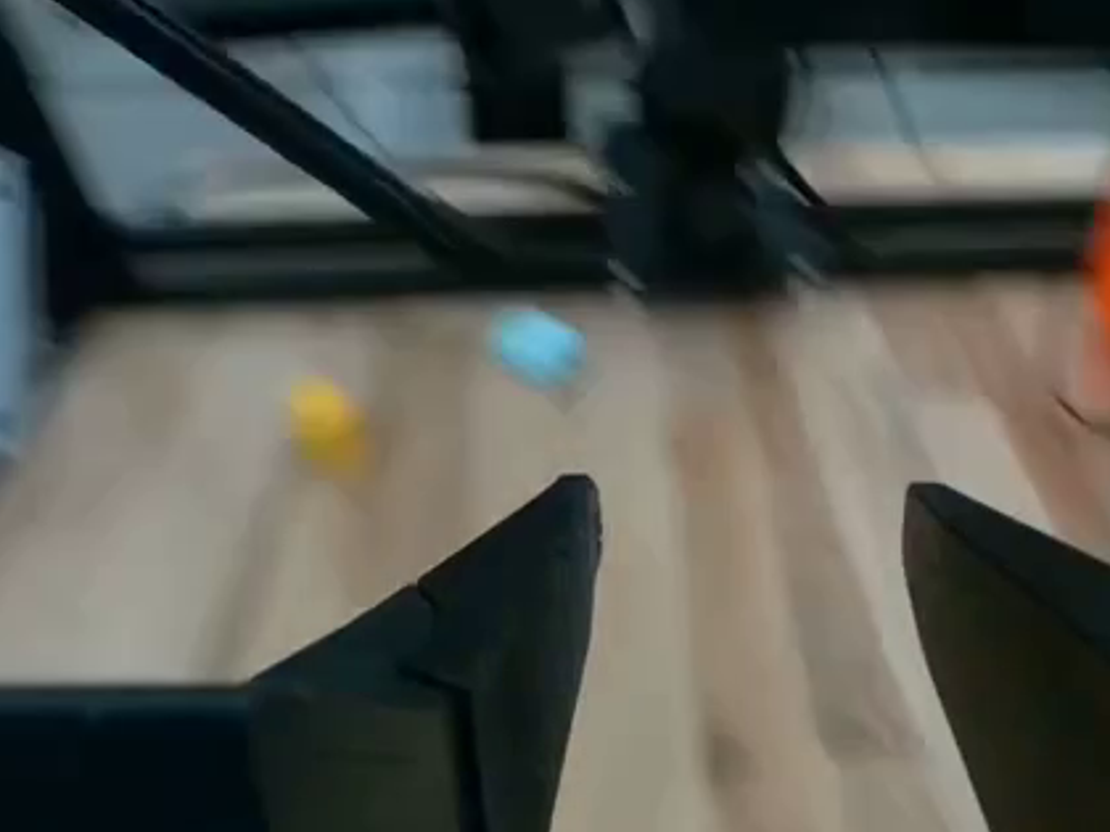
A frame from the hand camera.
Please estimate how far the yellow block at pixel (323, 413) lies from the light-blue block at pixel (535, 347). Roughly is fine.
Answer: roughly 113 millimetres
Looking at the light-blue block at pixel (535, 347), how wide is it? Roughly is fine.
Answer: roughly 52 millimetres
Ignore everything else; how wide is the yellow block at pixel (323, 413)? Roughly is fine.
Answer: roughly 31 millimetres
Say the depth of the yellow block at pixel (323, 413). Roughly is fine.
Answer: roughly 398 millimetres
